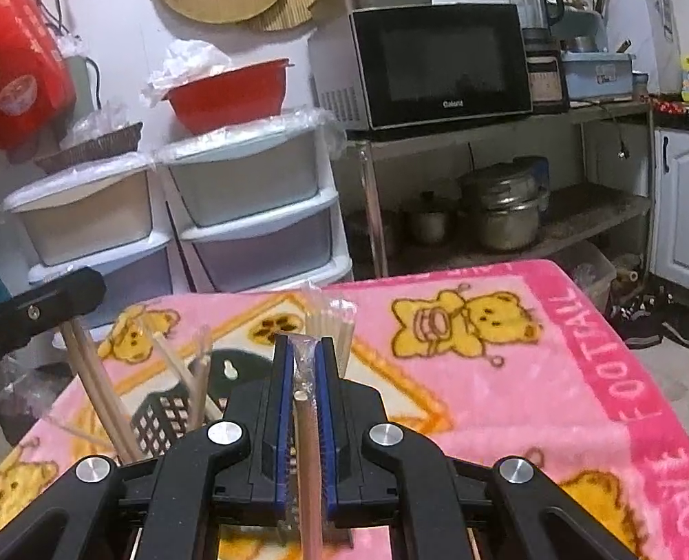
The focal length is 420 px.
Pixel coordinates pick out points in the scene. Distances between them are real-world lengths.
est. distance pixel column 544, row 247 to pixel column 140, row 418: 1079 mm
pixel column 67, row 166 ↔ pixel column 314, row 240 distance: 557 mm
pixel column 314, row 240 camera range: 916 mm
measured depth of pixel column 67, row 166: 703 mm
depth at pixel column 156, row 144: 998 mm
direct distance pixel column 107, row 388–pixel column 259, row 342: 458 mm
